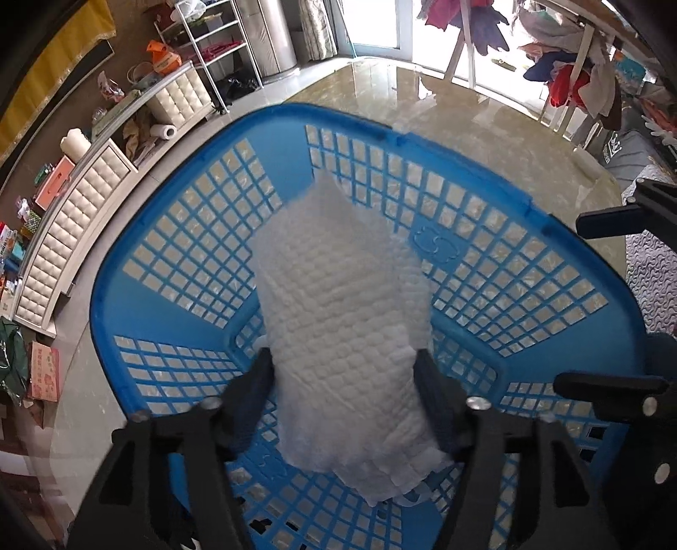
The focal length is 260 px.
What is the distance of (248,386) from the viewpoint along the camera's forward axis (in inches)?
3.25

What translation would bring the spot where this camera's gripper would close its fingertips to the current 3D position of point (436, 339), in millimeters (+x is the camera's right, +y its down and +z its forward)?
(74, 9, 59)

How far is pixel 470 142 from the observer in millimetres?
274

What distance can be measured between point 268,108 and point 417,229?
11.7 cm

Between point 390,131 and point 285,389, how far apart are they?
0.124m

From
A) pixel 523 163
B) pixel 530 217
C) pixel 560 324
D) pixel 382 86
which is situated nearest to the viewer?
pixel 530 217

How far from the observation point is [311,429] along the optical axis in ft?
0.305

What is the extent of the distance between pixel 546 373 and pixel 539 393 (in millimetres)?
13

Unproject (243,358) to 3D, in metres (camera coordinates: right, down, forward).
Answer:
(-0.082, 0.064, 0.200)

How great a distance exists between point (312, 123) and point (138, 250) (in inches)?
4.83

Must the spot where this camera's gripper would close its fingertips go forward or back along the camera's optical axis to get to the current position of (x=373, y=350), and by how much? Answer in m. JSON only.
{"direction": "back", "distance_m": 0.034}

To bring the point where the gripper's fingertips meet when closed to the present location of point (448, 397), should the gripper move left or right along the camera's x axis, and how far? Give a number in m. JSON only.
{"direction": "right", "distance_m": 0.036}

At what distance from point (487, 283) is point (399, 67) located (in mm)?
498

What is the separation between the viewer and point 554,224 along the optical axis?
0.078 meters

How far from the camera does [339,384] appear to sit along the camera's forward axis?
94 millimetres

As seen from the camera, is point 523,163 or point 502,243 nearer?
point 502,243

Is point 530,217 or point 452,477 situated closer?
point 530,217

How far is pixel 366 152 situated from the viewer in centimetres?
12.1

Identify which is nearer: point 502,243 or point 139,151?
point 502,243

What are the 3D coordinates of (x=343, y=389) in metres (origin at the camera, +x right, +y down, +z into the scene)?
(0.001, 0.041, 0.093)

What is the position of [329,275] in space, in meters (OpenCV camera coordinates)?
(-0.005, -0.003, 0.105)

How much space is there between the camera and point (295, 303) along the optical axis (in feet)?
0.349

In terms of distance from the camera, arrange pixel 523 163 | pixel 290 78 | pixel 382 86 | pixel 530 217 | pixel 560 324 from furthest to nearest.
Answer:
pixel 290 78 > pixel 382 86 > pixel 523 163 > pixel 560 324 > pixel 530 217

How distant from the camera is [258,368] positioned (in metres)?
0.094

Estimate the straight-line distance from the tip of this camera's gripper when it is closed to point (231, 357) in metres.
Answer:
0.117

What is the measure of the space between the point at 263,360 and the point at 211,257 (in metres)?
0.100

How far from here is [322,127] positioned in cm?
12.4
